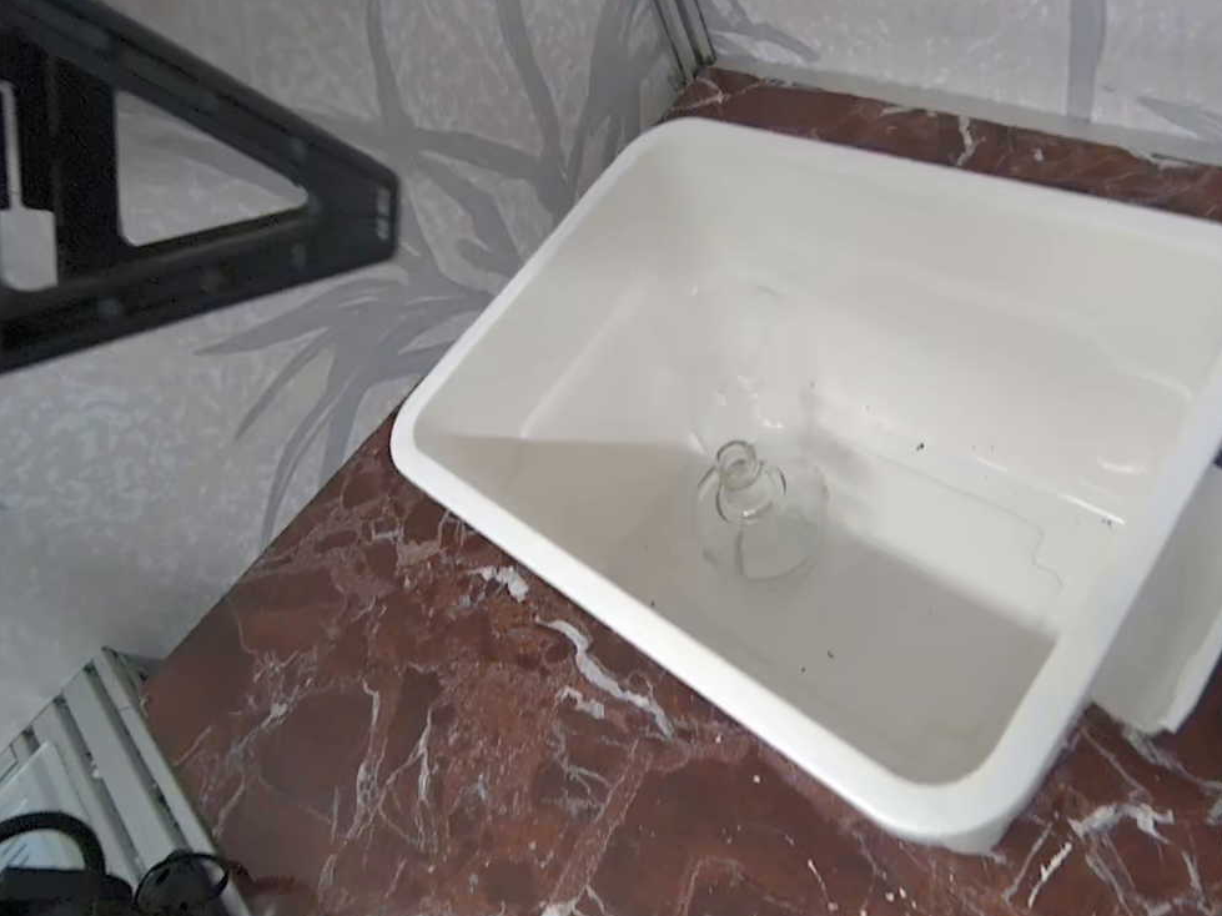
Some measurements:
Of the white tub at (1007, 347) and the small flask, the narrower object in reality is the small flask.
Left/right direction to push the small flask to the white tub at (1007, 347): right.
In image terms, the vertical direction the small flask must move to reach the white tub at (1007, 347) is up.
